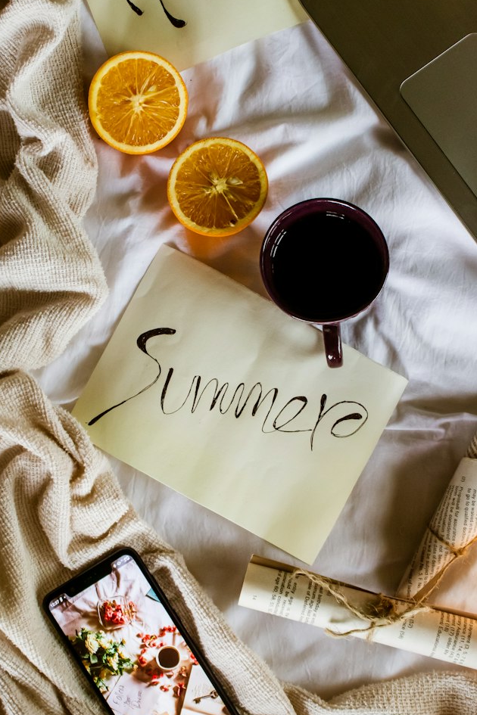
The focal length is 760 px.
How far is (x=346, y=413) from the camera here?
776 millimetres

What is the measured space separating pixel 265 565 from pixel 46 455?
24cm

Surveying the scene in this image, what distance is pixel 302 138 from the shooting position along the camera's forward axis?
77 cm

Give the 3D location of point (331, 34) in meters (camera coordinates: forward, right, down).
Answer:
(0.74, 0.09, -0.32)

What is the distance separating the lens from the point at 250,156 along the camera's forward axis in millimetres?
740

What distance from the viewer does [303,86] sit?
2.55 feet

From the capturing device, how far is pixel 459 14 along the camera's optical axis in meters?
0.71

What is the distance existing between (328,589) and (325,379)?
207mm

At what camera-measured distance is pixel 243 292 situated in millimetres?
779

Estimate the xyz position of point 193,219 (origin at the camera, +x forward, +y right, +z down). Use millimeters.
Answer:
(746, -44, -136)

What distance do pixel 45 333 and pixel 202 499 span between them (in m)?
0.23

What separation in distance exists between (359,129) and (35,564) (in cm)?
55

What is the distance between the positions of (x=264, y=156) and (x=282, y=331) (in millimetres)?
180

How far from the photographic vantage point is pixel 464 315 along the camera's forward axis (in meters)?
0.78

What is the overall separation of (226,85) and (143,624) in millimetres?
548

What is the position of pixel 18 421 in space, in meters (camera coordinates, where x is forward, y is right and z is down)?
(0.74, -0.21, 0.06)

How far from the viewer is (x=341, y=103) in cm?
77

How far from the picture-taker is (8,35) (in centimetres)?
73
